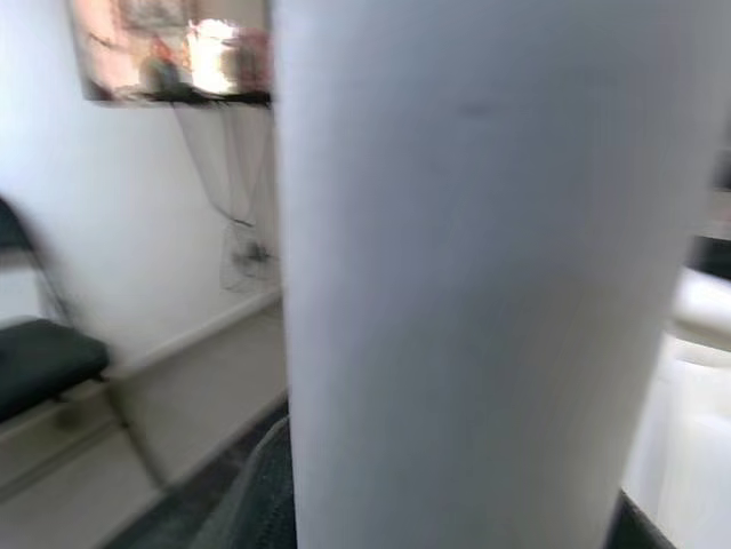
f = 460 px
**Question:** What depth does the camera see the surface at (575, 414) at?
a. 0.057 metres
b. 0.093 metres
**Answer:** a.

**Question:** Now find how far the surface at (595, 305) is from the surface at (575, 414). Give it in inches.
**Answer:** 0.6 inches

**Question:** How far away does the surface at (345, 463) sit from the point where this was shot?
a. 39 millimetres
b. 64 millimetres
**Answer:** b.

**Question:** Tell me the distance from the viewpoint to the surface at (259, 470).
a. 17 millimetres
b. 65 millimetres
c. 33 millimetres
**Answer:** b.

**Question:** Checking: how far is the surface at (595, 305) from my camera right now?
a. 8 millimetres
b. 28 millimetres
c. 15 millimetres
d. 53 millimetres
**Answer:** d.

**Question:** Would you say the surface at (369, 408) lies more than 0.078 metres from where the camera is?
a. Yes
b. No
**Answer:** b.

